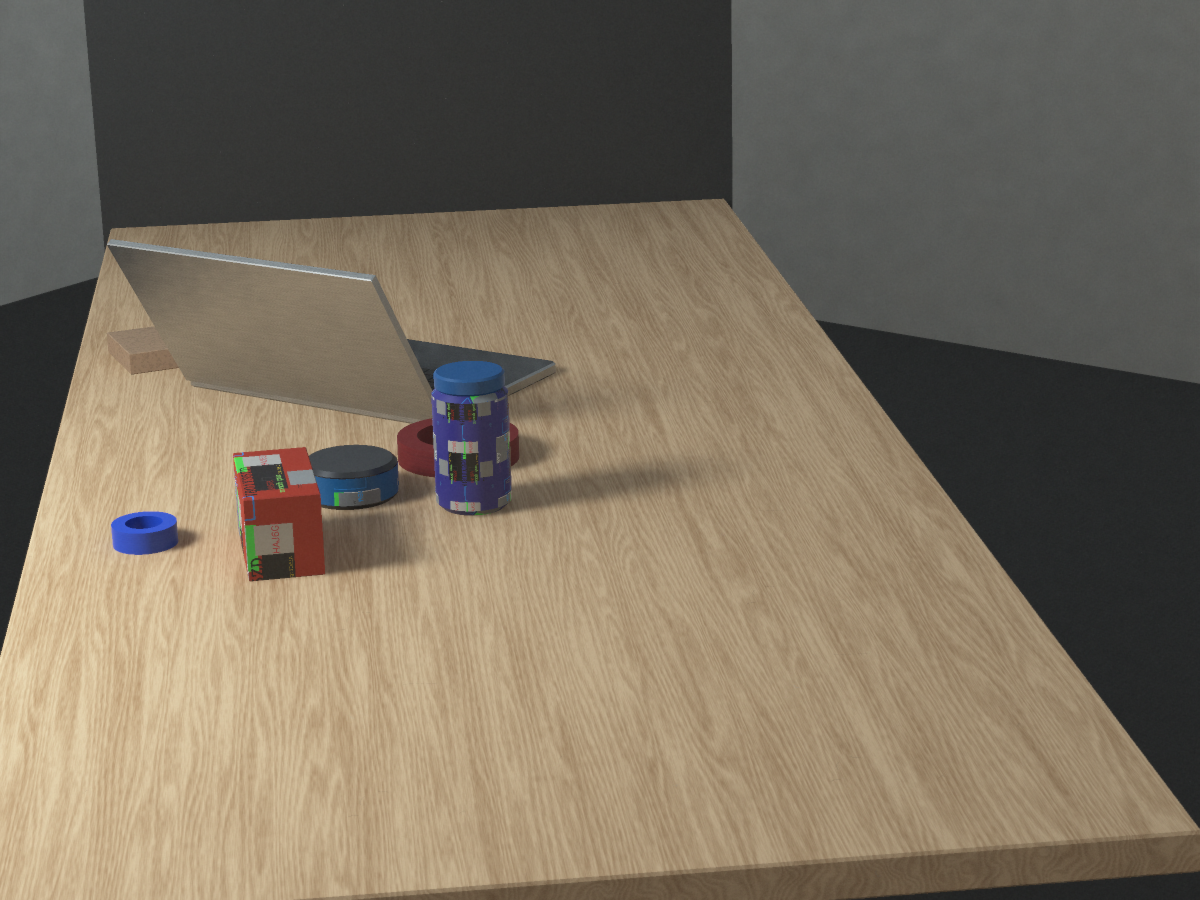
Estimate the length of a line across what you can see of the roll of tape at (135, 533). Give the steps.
Physical size ≈ 5.5 cm
Edge pixels: (112, 536), (177, 530)
Size in pixels = √((177 - 112)² + (536 - 530)²) = 65 px
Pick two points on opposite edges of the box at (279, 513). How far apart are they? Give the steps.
Physical size ≈ 6.7 cm
Edge pixels: (237, 517), (320, 510)
Size in pixels = √((320 - 237)² + (517 - 510)²) = 83 px
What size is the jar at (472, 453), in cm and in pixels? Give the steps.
Physical size ≈ 13.3 cm
Edge pixels: (468, 361), (475, 514)
Size in pixels = √((475 - 468)² + (514 - 361)²) = 153 px
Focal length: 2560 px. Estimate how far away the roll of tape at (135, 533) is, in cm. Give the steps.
Depth = focal length · physical size / size in pixels = 2560 · 5.5 / 65 = 216.6 cm
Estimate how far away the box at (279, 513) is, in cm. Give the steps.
Depth = focal length · physical size / size in pixels = 2560 · 6.7 / 83 = 206.7 cm
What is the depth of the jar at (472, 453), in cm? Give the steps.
Depth = focal length · physical size / size in pixels = 2560 · 13.3 / 153 = 222.5 cm
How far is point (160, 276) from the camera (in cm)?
248.1
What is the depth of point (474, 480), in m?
2.213
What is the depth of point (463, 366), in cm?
222.8
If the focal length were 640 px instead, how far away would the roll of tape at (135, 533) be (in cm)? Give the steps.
Depth = focal length · physical size / size in pixels = 640 · 5.5 / 65 = 54.2 cm
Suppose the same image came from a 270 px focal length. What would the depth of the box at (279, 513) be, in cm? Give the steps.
Depth = focal length · physical size / size in pixels = 270 · 6.7 / 83 = 21.8 cm
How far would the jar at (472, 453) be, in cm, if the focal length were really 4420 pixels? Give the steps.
Depth = focal length · physical size / size in pixels = 4420 · 13.3 / 153 = 384.2 cm
